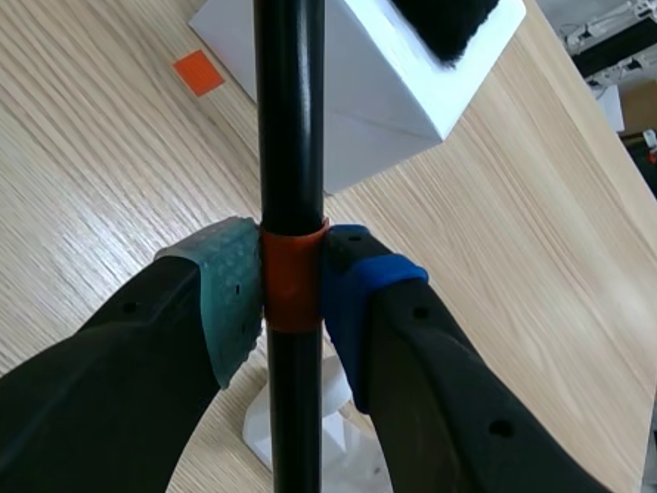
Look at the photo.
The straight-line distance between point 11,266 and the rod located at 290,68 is 6.0 inches.
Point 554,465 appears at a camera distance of 2.4 inches.
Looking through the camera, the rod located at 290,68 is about 3.9 inches away.
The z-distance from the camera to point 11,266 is 8.0 inches.
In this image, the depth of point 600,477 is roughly 16.0 inches.
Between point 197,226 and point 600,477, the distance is 13.4 inches.
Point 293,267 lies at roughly 4.5 inches from the camera.
